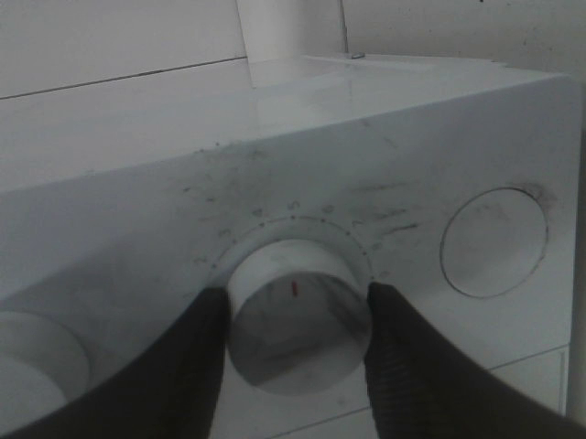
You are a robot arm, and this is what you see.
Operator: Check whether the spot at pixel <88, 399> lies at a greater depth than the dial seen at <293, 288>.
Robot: Nope
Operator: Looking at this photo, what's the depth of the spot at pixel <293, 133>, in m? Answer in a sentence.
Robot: The distance between the lens and the spot at pixel <293, 133> is 0.116 m.
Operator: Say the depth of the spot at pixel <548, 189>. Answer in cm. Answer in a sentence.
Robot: The camera is separated from the spot at pixel <548, 189> by 13.6 cm.
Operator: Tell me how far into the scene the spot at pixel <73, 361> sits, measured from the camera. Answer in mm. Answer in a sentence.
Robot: The camera is separated from the spot at pixel <73, 361> by 114 mm.
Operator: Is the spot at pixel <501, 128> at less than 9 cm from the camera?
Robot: Nope
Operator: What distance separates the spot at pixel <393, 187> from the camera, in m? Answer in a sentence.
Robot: The spot at pixel <393, 187> appears at a camera distance of 0.125 m.
